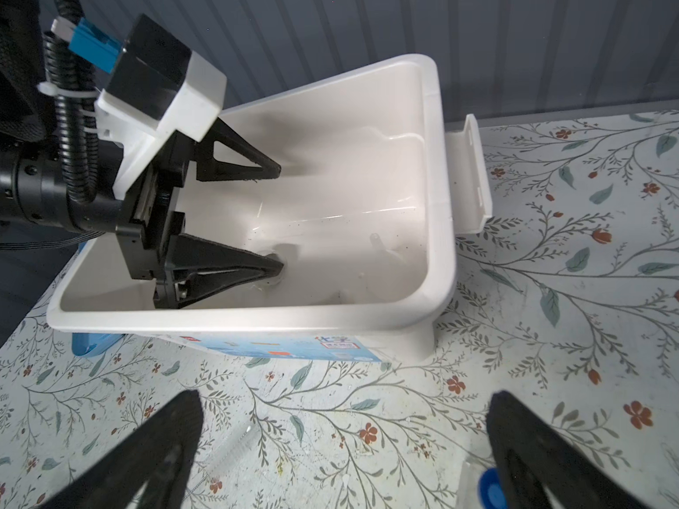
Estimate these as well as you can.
**Exercise: find the lateral displacement from the fingertips to the cream box at 258,321. I need it in inches.**
Left: 1.9 inches

**The cream box at 258,321 — depth (inches)?**
About 6.6 inches

